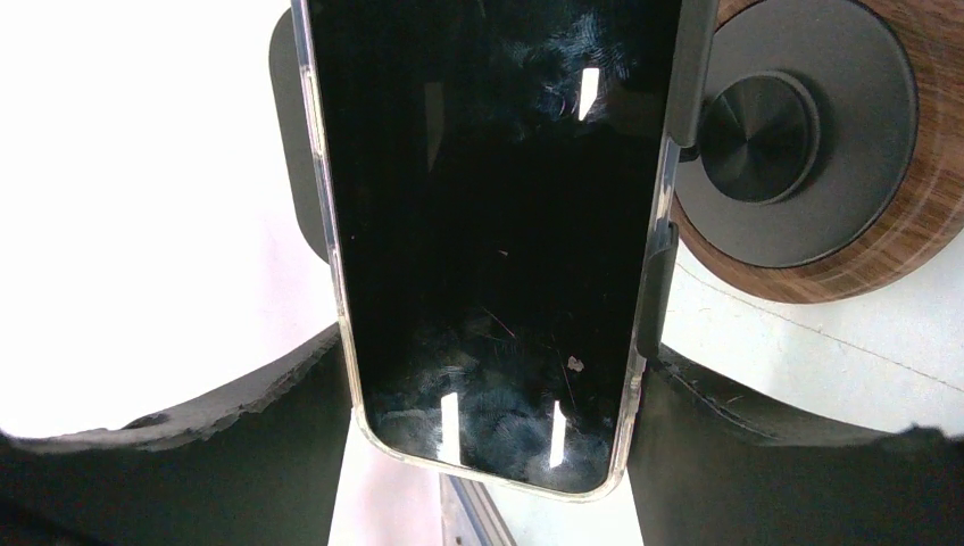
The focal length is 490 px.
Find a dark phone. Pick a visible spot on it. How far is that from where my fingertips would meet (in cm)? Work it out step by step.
Where the fingertips would meet: at (483, 332), depth ≈ 14.9 cm
Dark phone: at (493, 97), depth ≈ 9.2 cm
Forward = object depth − fingertip depth = 9.2 − 14.9 = -5.7 cm
Right of the fingertips ≈ 0.2 cm
Down from the fingertips ≈ -5.1 cm
Straight-line distance = √(forward² + right² + down²) = √((-5.7)² + 0.2² + (-5.1)²) = 7.7 cm
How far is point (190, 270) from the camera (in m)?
0.40
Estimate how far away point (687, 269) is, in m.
0.18
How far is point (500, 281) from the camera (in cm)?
10.7
